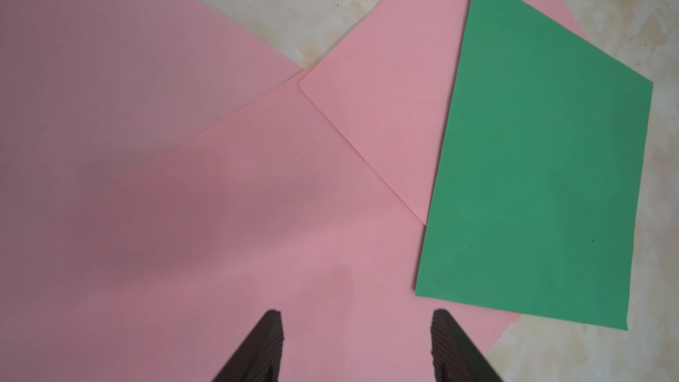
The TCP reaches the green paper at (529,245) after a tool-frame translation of 11 cm to the right, 4 cm down and 8 cm forward.
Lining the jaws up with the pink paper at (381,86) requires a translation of 1 cm to the right and 5 cm up.
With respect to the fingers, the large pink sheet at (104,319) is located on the left.
